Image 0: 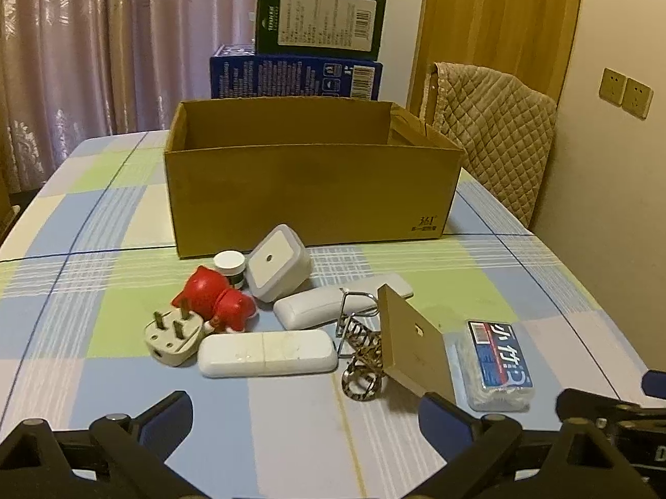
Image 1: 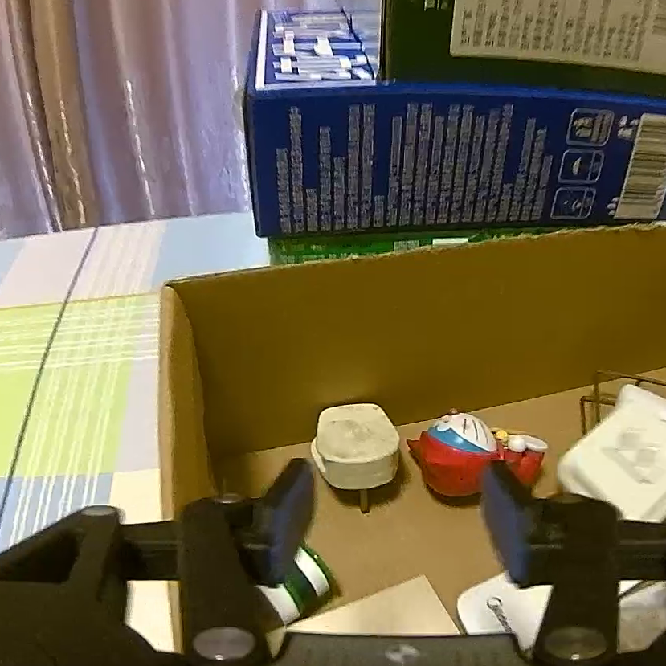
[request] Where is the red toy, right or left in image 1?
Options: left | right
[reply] right
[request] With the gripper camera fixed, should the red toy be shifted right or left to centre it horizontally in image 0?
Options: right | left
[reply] right
